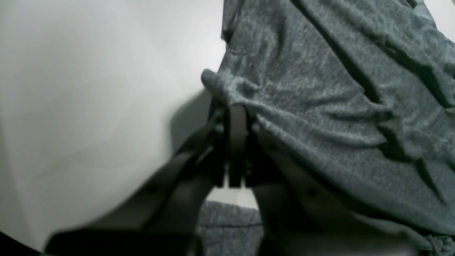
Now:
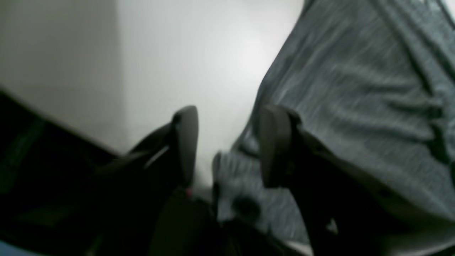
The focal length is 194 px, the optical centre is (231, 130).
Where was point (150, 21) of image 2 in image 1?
[33, 76]
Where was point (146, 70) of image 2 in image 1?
[36, 135]
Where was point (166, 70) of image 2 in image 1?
[62, 130]
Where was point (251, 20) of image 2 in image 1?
[161, 53]
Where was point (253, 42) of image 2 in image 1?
[167, 78]
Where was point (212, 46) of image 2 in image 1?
[117, 91]
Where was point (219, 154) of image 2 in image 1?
hidden
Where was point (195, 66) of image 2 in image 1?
[99, 118]
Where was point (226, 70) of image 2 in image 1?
[138, 116]
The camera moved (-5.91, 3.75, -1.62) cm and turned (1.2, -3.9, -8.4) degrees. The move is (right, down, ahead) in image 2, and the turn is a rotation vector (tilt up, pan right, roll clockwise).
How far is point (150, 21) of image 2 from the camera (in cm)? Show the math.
Match in image 1: (33, 76)
Lens distortion: small
Corrected for the turn = (33, 76) rotated by (-1.2, 3.9, 8.4) degrees = (68, 58)
Shift in x = 68 - 150 = -82 px
Pixels from centre = 68 - 231 = -163 px
Depth = (focal length * move right - pixels from centre * move ahead) / shift = (194 * (-5.91) - (-163) * (-1.62)) / (-82) = (-1146.54 - 264.06) / (-82) = -1410.6 / (-82) = 17.2 cm
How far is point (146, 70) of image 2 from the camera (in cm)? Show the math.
Match in image 1: (36, 135)
Lens distortion: small
Corrected for the turn = (36, 135) rotated by (-1.2, 3.9, 8.4) degrees = (62, 113)
Shift in x = 62 - 146 = -84 px
Pixels from centre = 62 - 231 = -169 px
Depth = (focal length * move right - pixels from centre * move ahead) / shift = (194 * (-5.91) - (-169) * (-1.62)) / (-84) = (-1146.54 - 273.78) / (-84) = -1420.32 / (-84) = 16.9 cm
